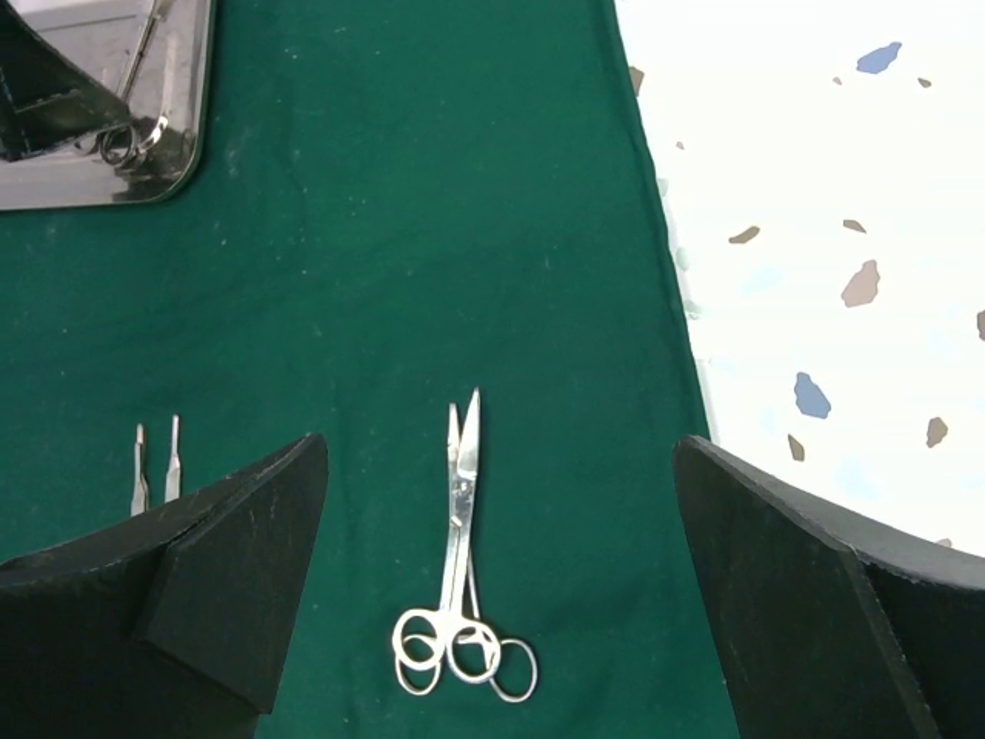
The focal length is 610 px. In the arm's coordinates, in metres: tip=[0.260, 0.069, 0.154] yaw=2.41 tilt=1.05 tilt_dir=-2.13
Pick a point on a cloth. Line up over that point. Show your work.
Cloth: at (419, 219)
Spot straight below the gripper: (589, 461)
Offset right in the image ≈ -0.085 m
Offset up in the image ≈ 0.126 m
Image right, in the arm's axes = (cos(yaw), sin(yaw)) = (cos(2.41), sin(2.41)) = (-0.744, 0.668)
Image up, in the arm's axes = (-sin(yaw), cos(yaw)) = (-0.668, -0.744)
Move = offset right × image right + offset up × image up = -0.085 × (-0.744, 0.668) + 0.126 × (-0.668, -0.744) = (-0.021, -0.151) m
Goal = tip + move = (0.260, 0.069) + (-0.021, -0.151) = (0.239, -0.082) m
Distance to move = √((-0.021)² + (-0.151)²) = 0.152 m
Lined up already (within 0.02 m)? 0.152 ≥ 0.02, so no
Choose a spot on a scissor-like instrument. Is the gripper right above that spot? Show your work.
Scissor-like instrument: at (456, 630)
Spot straight below the gripper: (589, 461)
Offset right in the image ≈ -0.066 m
Offset up in the image ≈ -0.079 m
Image right, in the arm's axes = (cos(yaw), sin(yaw)) = (cos(2.41), sin(2.41)) = (-0.744, 0.668)
Image up, in the arm's axes = (-sin(yaw), cos(yaw)) = (-0.668, -0.744)
Move = offset right × image right + offset up × image up = -0.066 × (-0.744, 0.668) + (-0.079) × (-0.668, -0.744) = (0.102, 0.015) m
Goal = tip + move = (0.260, 0.069) + (0.102, 0.015) = (0.362, 0.084) m
Distance to move = √(0.102² + 0.015²) = 0.103 m
Lined up (within 0.02 m)? 0.103 ≥ 0.02, so no
